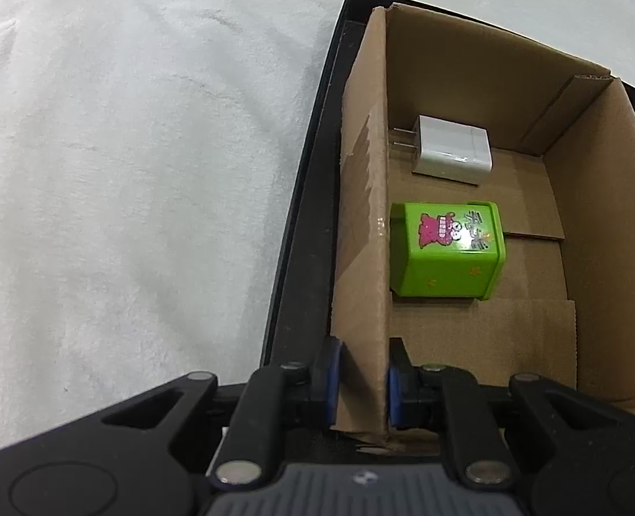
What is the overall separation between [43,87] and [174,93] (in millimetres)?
105

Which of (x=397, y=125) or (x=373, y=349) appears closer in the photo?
(x=373, y=349)

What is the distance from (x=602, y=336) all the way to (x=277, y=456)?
181 millimetres

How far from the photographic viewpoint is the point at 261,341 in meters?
0.20

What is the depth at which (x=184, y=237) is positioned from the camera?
0.21 metres

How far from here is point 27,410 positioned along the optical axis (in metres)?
0.17

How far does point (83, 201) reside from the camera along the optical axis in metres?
0.21

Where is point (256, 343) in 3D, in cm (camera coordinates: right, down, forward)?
(-2.9, 4.0, 19.5)

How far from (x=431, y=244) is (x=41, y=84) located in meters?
0.28

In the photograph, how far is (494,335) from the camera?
196 millimetres

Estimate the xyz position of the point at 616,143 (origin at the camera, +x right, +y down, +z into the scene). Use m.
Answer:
(0.148, -0.057, 0.170)

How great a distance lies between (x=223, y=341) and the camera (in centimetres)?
19.4

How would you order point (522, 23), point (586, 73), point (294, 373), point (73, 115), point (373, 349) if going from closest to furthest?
point (294, 373)
point (373, 349)
point (586, 73)
point (73, 115)
point (522, 23)

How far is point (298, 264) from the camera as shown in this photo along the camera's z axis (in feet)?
0.68

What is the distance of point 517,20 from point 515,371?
33.2 cm

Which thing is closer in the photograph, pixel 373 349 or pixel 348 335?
pixel 373 349

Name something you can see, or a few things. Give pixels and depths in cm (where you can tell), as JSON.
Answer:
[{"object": "black tray", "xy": [300, 208]}, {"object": "green toy box", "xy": [446, 251], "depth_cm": 17.0}, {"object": "white plug charger", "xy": [452, 150], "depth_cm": 21.5}, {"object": "open cardboard box", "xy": [620, 219], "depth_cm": 16.7}]

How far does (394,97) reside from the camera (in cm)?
21.8
